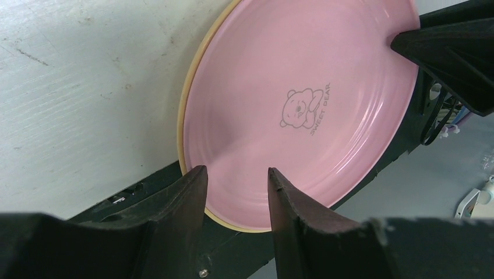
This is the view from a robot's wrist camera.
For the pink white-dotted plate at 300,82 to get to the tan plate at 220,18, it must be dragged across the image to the left.
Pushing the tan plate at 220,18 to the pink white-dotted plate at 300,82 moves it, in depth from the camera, farther
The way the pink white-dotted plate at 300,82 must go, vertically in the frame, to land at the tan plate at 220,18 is up.
